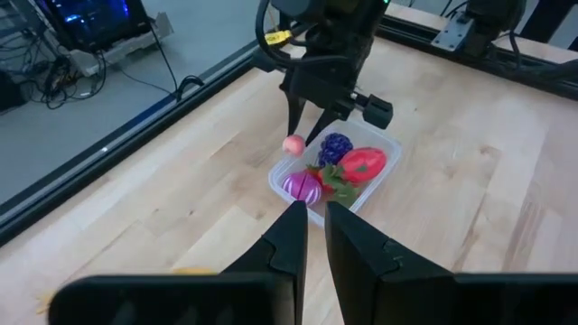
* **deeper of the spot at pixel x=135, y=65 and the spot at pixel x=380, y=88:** The spot at pixel x=135, y=65.
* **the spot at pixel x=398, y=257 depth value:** 6.4 cm.
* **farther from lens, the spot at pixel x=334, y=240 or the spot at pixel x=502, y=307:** The spot at pixel x=334, y=240.
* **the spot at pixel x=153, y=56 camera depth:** 227.0 cm.
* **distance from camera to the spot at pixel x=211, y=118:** 53.8 cm.
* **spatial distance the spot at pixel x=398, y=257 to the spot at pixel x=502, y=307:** 2.8 cm.
